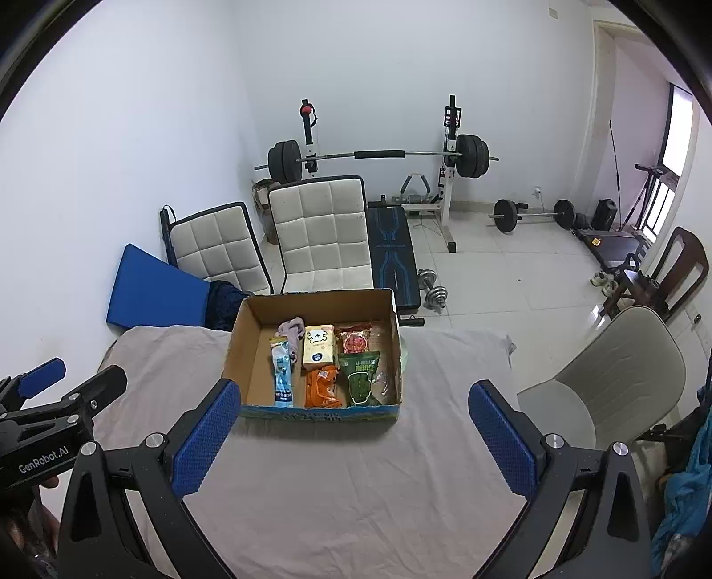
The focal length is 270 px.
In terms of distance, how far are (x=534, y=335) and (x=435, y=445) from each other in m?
1.269

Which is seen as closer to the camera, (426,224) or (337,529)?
(337,529)

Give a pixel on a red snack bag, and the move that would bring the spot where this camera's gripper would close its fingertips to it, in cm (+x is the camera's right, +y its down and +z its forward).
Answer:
(356, 340), offset (0.1, 4.3, 44.4)

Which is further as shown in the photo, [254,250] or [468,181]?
[468,181]

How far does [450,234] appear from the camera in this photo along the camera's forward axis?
1.922 meters

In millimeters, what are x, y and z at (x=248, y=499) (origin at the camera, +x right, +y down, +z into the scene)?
(-202, 371, 391)

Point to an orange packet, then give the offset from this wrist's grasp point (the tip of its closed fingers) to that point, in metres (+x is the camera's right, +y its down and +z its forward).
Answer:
(323,388), offset (-0.063, 0.130, 0.383)

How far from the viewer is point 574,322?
4.489ft

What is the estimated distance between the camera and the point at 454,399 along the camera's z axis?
50.2cm

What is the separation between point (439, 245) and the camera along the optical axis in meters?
1.916

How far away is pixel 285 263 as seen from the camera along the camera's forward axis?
1.188m

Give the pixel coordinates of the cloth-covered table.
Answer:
(356, 490)

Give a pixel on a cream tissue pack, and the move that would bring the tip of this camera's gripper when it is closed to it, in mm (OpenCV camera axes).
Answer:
(318, 346), offset (-76, 55, 427)

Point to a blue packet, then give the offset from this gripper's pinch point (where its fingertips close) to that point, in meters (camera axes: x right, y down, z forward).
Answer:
(281, 375), offset (-0.150, 0.112, 0.402)

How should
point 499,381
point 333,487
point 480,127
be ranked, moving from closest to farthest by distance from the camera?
point 333,487, point 499,381, point 480,127

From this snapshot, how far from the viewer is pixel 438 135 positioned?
1718mm

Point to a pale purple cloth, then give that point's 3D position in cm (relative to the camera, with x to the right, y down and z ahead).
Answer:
[292,329], at (-13.9, 6.1, 59.9)

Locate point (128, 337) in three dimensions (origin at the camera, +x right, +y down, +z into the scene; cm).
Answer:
(-69.8, 10.9, 62.9)

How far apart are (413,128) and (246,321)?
1848mm

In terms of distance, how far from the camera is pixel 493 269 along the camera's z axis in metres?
1.719

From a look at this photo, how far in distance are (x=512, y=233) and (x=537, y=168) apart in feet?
2.219

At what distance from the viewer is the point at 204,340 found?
0.640 meters

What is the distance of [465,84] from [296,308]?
199.0 centimetres
